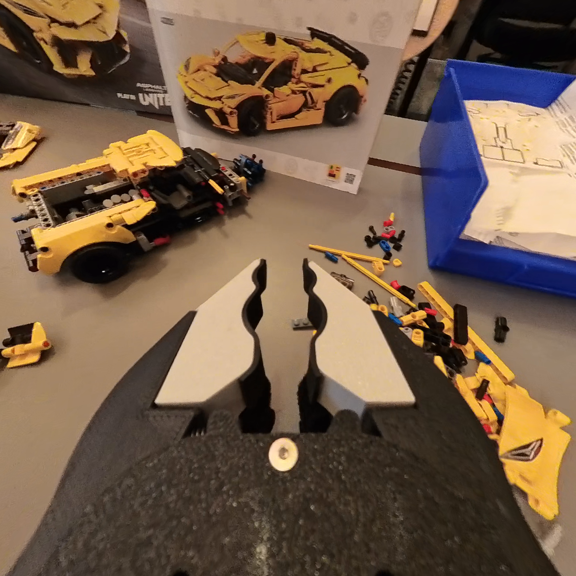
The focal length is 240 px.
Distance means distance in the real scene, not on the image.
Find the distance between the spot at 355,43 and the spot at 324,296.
27.9 centimeters
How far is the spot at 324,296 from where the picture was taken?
10.2 centimeters
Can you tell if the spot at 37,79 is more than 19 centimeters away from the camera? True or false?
True
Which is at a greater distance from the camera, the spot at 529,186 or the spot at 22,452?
The spot at 529,186
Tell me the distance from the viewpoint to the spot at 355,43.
23.4 centimeters
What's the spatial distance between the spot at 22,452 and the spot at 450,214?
37.7 centimeters
